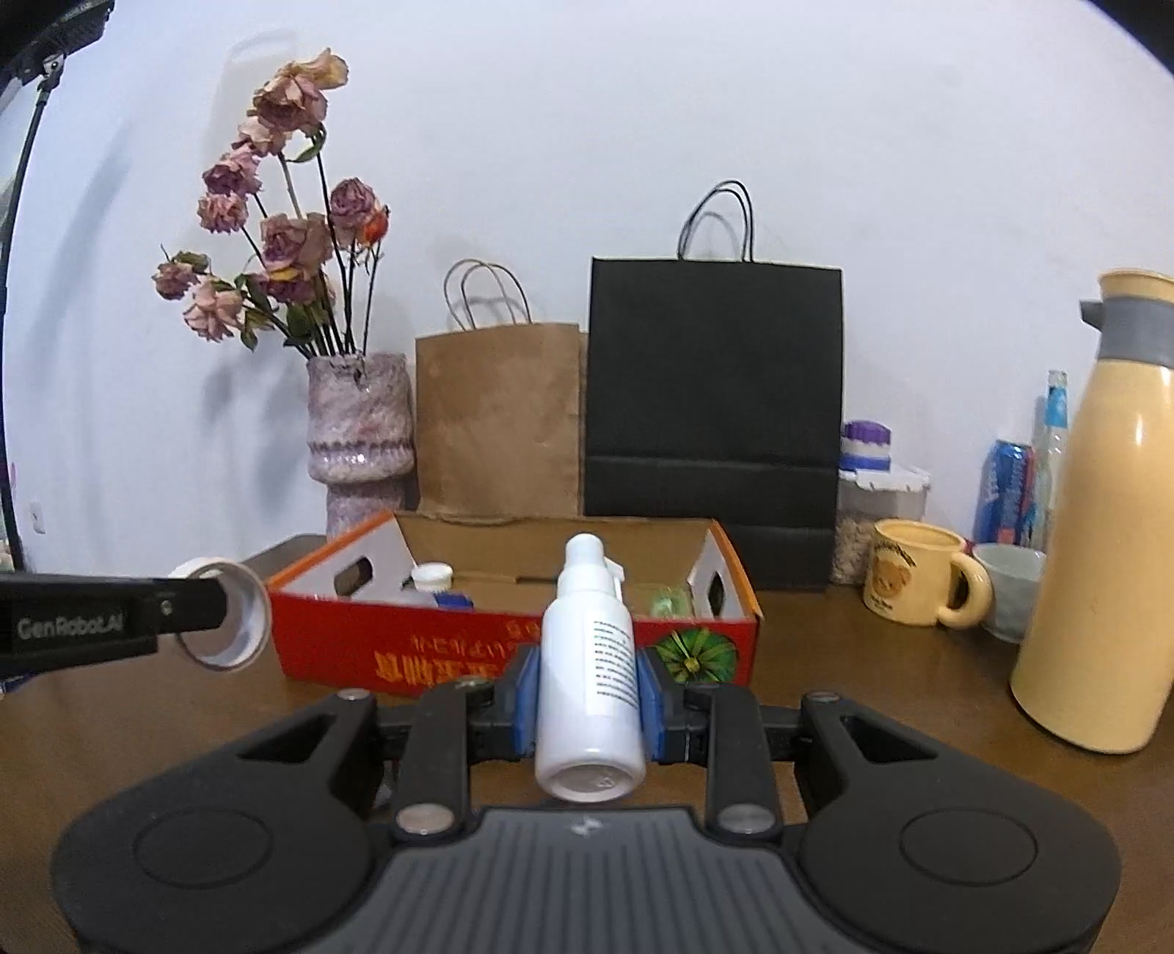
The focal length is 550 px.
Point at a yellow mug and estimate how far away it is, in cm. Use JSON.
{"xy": [925, 580], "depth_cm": 42.9}
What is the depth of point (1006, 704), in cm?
30.2
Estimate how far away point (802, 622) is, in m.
0.46
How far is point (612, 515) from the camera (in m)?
0.55
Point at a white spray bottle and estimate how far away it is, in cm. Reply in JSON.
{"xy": [591, 661], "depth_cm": 12.5}
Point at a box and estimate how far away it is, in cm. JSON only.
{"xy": [412, 654], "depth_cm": 33.1}
